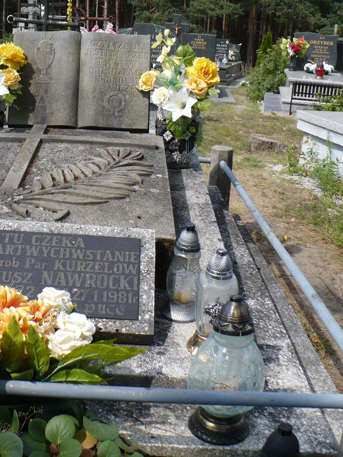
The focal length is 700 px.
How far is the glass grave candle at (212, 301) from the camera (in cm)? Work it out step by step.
Edges: (224, 248), (192, 354)
Actual span ~ 31.0 cm
Span in the image = sqrt((224 - 192)**2 + (354 - 248)**2) = 111 px
Distance = focal length * actual span / span in the image = 700 * 31.0 / 111 = 195.5 cm
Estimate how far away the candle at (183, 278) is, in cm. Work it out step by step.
Edges: (188, 222), (177, 321)
Actual span ~ 29.1 cm
Span in the image = sqrt((188 - 177)**2 + (321 - 222)**2) = 100 px
Distance = focal length * actual span / span in the image = 700 * 29.1 / 100 = 203.7 cm
